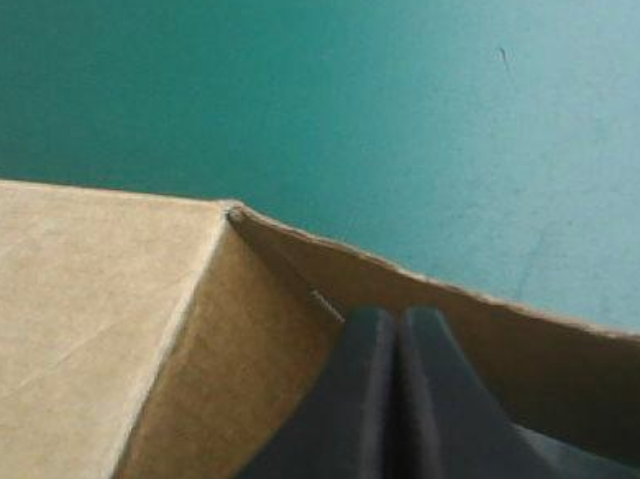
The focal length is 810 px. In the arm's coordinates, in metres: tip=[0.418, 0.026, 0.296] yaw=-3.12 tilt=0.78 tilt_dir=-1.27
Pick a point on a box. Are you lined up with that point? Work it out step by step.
Box: pixel (84, 355)
Going straight down, the gripper lands at: (527, 439)
Gap right in the image ≈ -0.071 m
Gap up in the image ≈ 0.008 m
Image right, in the arm's axes = (cos(yaw), sin(yaw)) = (cos(-3.12), sin(-3.12)) = (-1.000, -0.022)
Image up, in the arm's axes = (-sin(yaw), cos(yaw)) = (0.022, -1.000)
Move = gap right × image right + gap up × image up = -0.071 × (-1.000, -0.022) + 0.008 × (0.022, -1.000) = (0.071, -0.006) m
New position = tip + move = (0.418, 0.026) + (0.071, -0.006) = (0.489, 0.020) m
Length of the move = √(0.071² + (-0.006)²) = 0.071 m
Lined up (within 0.02 m)? 0.071 ≥ 0.02, so no
